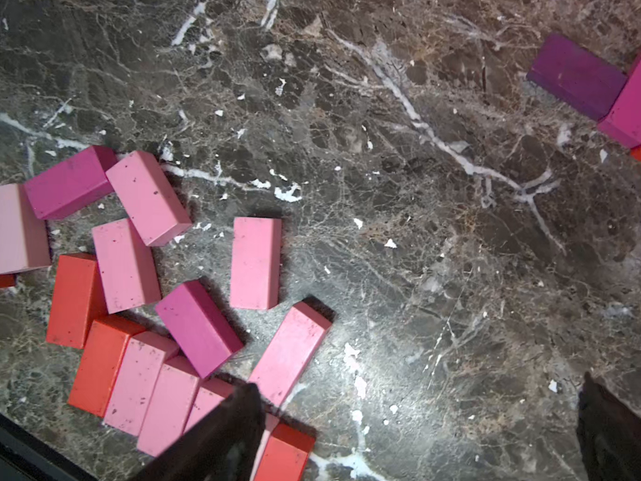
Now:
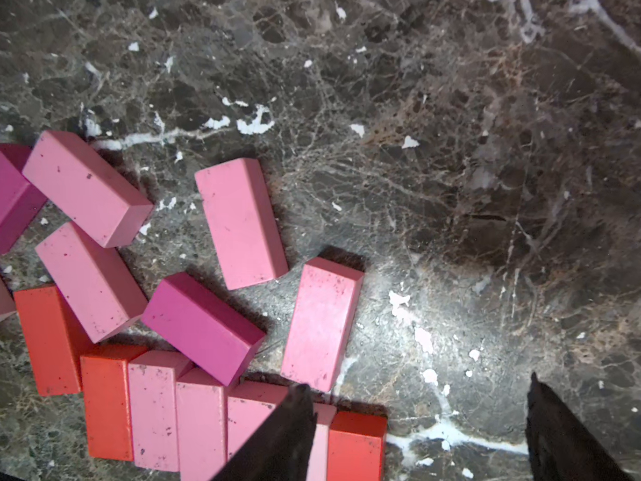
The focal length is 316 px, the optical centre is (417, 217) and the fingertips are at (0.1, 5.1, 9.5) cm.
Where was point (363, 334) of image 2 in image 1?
[317, 369]
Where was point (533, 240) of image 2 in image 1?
[456, 338]
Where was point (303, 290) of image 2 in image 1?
[285, 325]
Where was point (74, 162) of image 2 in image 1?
[147, 179]
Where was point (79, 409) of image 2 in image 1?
[68, 361]
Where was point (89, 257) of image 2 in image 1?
[132, 248]
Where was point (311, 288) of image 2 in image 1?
[291, 324]
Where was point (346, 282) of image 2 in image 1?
[318, 328]
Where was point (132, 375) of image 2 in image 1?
[130, 348]
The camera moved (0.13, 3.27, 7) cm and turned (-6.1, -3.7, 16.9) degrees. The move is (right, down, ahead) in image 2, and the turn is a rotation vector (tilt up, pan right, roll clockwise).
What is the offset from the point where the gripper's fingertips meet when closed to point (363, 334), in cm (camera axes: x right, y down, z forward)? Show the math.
Match in image 1: (317, 369)
Lens distortion: small, but non-square pixels can throw off triangulation
Depth by eye ≈ 17.9 cm
Right of the camera ≈ -3.1 cm
Down from the camera ≈ 6.2 cm
From the fingertips = (right, down, depth) - fingertips = (-3.1, 6.2, 17.9) - (0.1, 5.1, 9.5) = (-3.2, 1.1, 8.4) cm
Between the fingers? no
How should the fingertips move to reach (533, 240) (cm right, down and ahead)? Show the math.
Match in image 1: (456, 338)
Lens distortion: small, but non-square pixels can throw off triangulation
Depth by eye ≈ 16.3 cm
Right of the camera = (x - centre x) × depth / focal length = (533 - 417) × 16.3 / 316 = 6.0 cm
Down from the camera = (y - centre y) × depth / focal length = (240 - 217) × 16.3 / 316 = 1.2 cm
From the fingertips = (right, down, depth) - fingertips = (6.0, 1.2, 16.3) - (0.1, 5.1, 9.5) = (5.9, -3.9, 6.8) cm
Between the fingers? no
